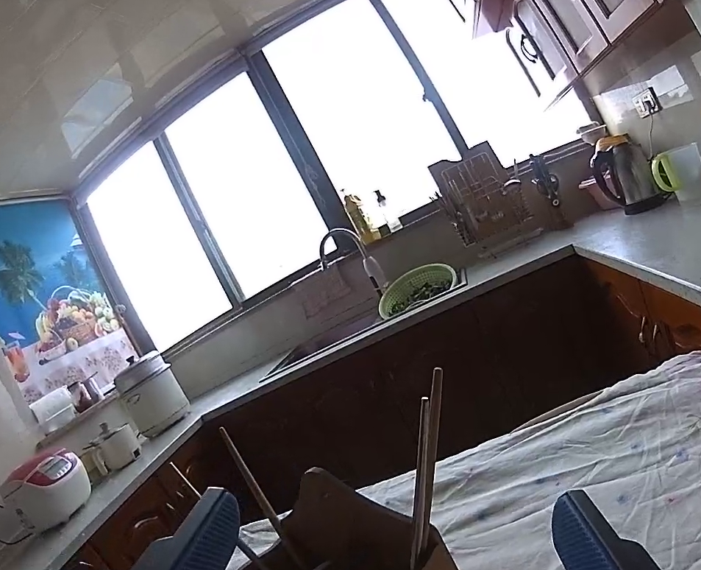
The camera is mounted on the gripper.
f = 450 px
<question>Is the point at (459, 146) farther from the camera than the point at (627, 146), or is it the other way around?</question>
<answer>the point at (459, 146)</answer>
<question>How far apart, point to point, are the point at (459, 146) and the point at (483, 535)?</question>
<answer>approximately 185 cm</answer>
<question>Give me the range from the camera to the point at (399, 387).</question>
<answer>approximately 141 cm</answer>
